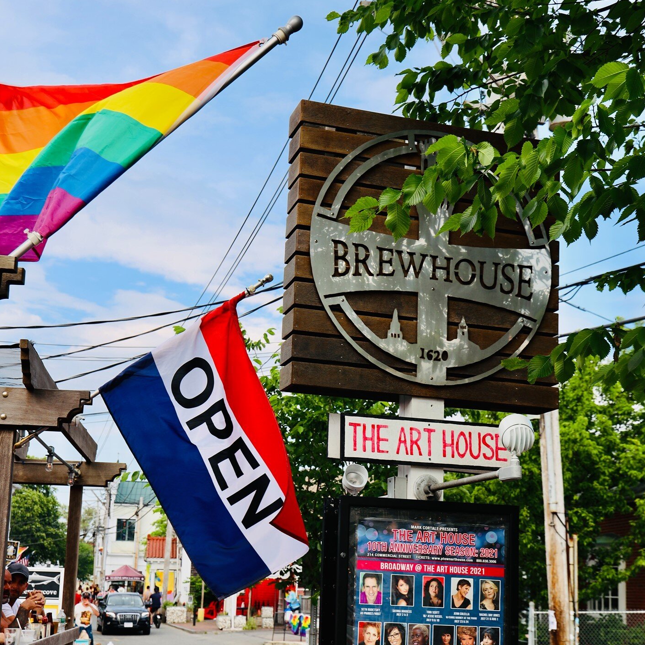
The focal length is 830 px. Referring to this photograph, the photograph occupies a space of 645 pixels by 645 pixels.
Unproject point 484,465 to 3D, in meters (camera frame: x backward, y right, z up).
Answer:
(-5.91, 1.14, -1.01)

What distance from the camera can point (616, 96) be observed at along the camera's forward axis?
13.2 ft

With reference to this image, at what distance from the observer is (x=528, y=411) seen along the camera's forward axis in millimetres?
6540

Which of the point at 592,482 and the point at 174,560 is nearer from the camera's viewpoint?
the point at 592,482

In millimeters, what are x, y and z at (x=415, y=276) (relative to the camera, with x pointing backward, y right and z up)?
(-6348, 706, 353)

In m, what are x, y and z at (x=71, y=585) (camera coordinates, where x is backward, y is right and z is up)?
(-11.87, -3.57, -3.74)

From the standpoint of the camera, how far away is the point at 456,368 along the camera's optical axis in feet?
20.6

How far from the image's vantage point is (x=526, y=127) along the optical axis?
219 inches

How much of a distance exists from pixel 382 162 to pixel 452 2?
4.24 ft

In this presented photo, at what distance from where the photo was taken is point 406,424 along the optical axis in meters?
5.90

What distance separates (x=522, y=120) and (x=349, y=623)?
3.42 m

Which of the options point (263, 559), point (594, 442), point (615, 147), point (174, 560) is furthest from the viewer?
point (174, 560)

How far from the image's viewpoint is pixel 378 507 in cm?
553

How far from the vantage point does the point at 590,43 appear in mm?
5768

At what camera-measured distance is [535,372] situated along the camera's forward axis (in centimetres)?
542

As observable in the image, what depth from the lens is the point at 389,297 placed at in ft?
20.6

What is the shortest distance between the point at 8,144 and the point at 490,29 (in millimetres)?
3960

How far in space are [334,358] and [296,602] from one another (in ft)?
105

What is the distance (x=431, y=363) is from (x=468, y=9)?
2.86 m

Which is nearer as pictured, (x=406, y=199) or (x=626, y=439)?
(x=406, y=199)

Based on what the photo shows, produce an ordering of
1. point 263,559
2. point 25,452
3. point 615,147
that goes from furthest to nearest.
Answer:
point 25,452
point 263,559
point 615,147

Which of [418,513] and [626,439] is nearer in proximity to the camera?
[418,513]

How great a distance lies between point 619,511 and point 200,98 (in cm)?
1793
